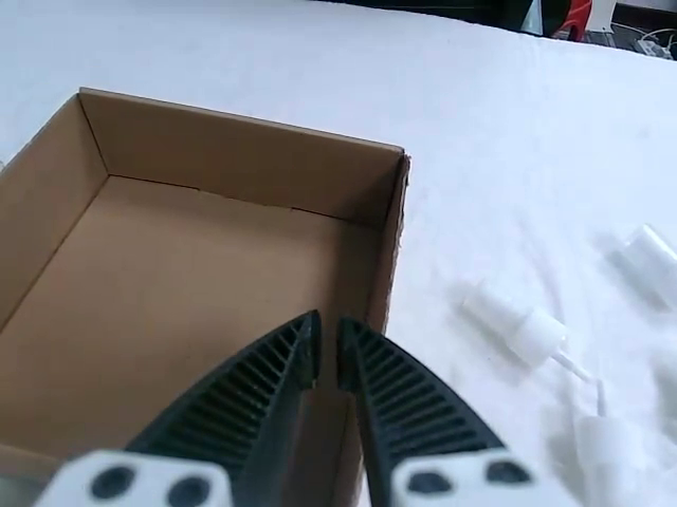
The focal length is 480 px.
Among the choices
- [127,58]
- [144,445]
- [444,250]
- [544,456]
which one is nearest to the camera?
[144,445]

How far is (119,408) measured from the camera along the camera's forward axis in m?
0.18

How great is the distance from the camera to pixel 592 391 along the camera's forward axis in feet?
0.68

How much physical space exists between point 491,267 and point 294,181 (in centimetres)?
10.8

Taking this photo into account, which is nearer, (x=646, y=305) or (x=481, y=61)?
(x=646, y=305)

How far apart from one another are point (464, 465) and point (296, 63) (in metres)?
0.31

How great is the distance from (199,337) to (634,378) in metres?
0.19

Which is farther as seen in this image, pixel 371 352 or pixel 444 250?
pixel 444 250

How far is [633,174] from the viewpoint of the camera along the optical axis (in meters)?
0.29

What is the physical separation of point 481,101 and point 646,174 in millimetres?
111

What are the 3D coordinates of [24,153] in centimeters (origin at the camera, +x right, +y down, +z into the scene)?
(-13.0, -4.0, 19.2)

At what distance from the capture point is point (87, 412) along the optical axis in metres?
0.18

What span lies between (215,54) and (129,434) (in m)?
0.25

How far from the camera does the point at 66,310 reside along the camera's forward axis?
205 millimetres

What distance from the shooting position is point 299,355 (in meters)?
0.12

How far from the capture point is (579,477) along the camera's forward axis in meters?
0.19

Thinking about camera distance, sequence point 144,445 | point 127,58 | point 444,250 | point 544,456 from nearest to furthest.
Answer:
point 144,445
point 544,456
point 444,250
point 127,58

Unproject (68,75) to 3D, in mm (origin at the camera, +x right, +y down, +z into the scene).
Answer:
(-178, -113, 304)

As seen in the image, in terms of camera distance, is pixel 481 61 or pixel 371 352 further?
pixel 481 61

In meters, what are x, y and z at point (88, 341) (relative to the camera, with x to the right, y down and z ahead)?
(-0.107, 0.036, 0.197)

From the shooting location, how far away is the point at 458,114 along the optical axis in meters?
0.31

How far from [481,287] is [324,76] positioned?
0.19m

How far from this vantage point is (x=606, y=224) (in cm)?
26.6
